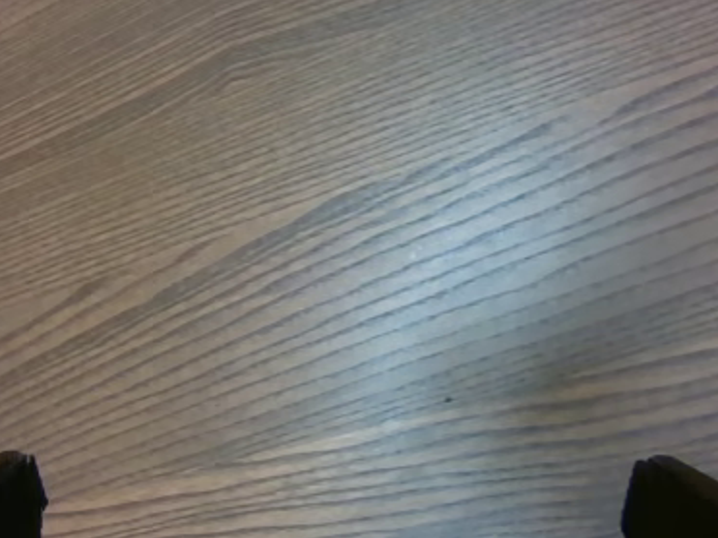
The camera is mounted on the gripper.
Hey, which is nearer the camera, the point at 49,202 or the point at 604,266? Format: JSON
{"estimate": "point at 604,266"}
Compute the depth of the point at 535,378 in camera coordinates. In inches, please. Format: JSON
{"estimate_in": 12.1}
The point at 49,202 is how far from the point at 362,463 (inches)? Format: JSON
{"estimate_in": 9.6}
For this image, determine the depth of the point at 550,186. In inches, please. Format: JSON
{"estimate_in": 12.2}
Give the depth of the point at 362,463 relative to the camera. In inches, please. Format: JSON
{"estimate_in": 12.7}
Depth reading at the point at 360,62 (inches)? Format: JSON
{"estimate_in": 13.2}
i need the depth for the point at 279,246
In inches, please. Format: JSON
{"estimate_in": 13.4}
